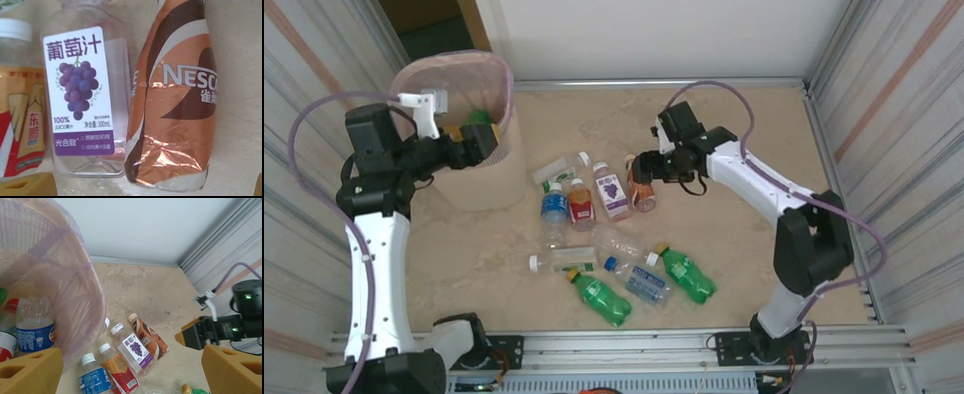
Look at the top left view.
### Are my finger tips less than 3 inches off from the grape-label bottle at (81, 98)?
no

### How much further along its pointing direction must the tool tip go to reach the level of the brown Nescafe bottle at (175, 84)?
Ignoring sideways offset, the brown Nescafe bottle at (175, 84) is ahead of the fingertips along the gripper's axis by 7.4 centimeters.

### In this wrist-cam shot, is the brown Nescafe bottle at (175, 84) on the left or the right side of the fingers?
Relative to my fingers, the brown Nescafe bottle at (175, 84) is on my right.

